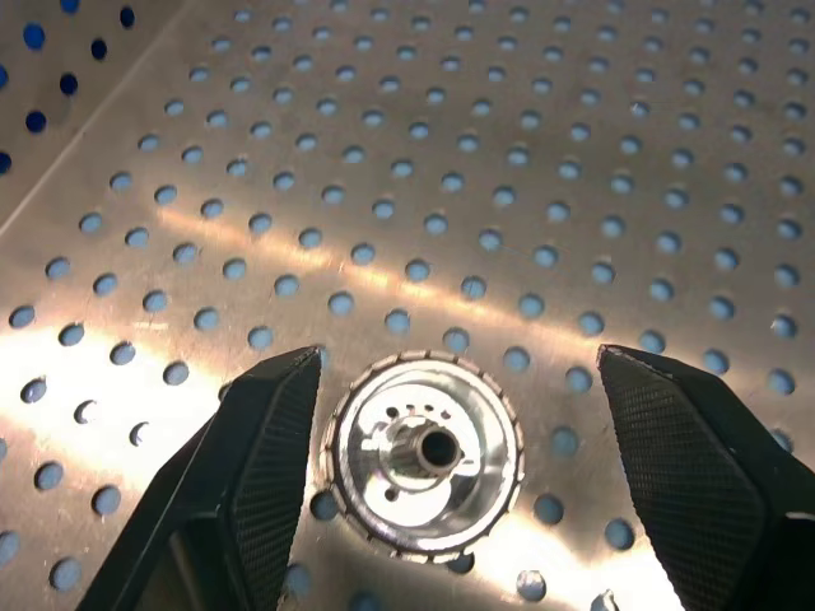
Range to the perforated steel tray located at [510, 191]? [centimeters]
15.1
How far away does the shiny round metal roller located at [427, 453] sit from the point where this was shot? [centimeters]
11.3
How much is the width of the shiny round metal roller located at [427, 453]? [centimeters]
4.4
